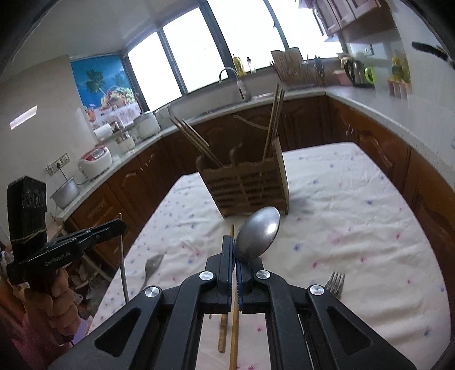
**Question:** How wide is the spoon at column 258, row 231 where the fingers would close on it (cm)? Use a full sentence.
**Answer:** Edge to edge, the spoon at column 258, row 231 spans 1.9 cm.

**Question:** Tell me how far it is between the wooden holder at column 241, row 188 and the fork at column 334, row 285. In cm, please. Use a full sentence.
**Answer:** Between the wooden holder at column 241, row 188 and the fork at column 334, row 285, the distance is 20.1 cm.

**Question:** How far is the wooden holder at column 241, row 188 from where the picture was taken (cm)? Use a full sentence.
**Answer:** By my estimate, the wooden holder at column 241, row 188 is 28.5 cm from the camera.

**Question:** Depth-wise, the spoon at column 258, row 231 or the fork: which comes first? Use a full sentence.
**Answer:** Of the spoon at column 258, row 231 and the fork, the lower depth value goes to the spoon.

